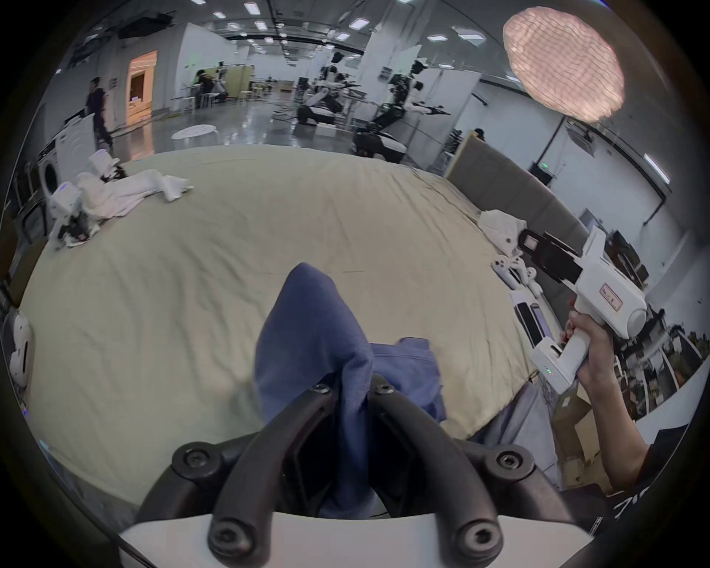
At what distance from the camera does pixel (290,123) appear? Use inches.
roughly 114.8 inches

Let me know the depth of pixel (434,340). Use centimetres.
roughly 36.2 centimetres

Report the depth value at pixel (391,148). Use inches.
roughly 87.6 inches

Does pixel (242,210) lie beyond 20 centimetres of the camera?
yep

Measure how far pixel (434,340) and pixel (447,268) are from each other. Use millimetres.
roughly 229 millimetres

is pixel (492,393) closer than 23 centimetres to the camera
nope

